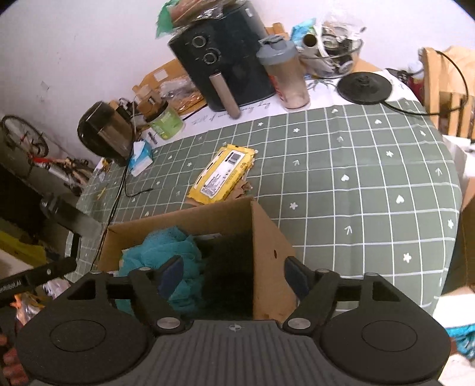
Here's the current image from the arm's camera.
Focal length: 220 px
Which is it in the photo: is the green jar at <165, 122> to the left or to the right of the box at <274, 300>? Left.
Which way in the image, up or down, should the robot move the yellow pouch at <213, 185> to put it at the black air fryer at <223, 46>? Up.
Which vertical direction in the frame gets the yellow pouch at <213, 185> over to the green jar at <165, 122>? Up.
With respect to the yellow pouch at <213, 185>, where is the box at <274, 300> in depth from the camera: closer or farther? Closer.
Versus the green jar at <165, 122>, is the black air fryer at <223, 46> closer or farther in camera depth? Closer.
